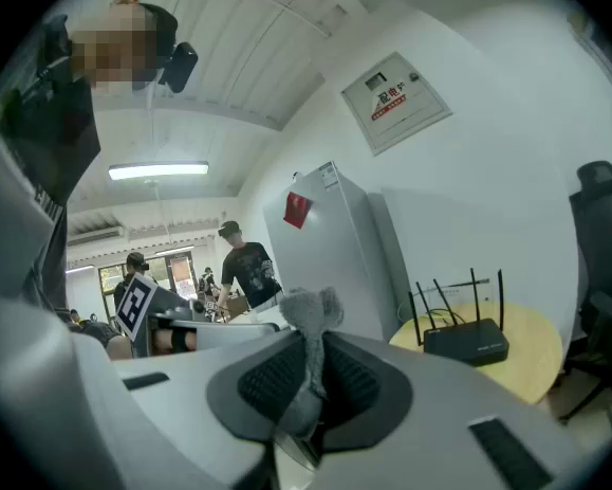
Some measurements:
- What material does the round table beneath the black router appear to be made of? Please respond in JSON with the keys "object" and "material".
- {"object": "round table", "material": "wood or wood-effect board"}
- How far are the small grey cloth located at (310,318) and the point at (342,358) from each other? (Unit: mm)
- 31 millimeters
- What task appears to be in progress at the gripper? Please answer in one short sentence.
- The gripper appears to be picking up or handling a piece of grey cloth.
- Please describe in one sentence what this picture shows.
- A wide-angle view from a gripper shows a piece of grey fabric held between its jaws in a white-walled room, with a tall grey refrigerator-like cabinet, a black router on a round table, and several people in the background.
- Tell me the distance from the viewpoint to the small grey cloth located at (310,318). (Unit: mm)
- 95 millimeters
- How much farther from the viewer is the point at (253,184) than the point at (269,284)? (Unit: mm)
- 985 millimeters
